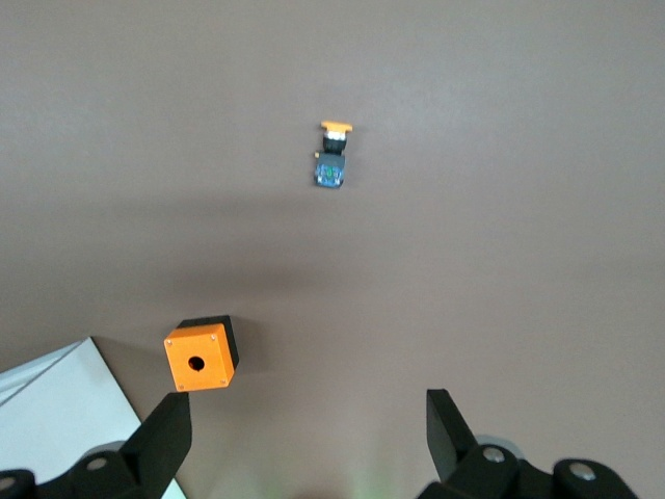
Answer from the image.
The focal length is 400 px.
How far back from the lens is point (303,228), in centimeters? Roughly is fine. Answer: 54 cm
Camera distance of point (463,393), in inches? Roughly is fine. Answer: 24 in
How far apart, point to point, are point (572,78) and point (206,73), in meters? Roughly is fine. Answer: 0.45 m
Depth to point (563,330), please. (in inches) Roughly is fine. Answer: 22 in
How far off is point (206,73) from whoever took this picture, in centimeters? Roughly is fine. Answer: 50 cm
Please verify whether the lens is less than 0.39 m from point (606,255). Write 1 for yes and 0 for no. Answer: 0
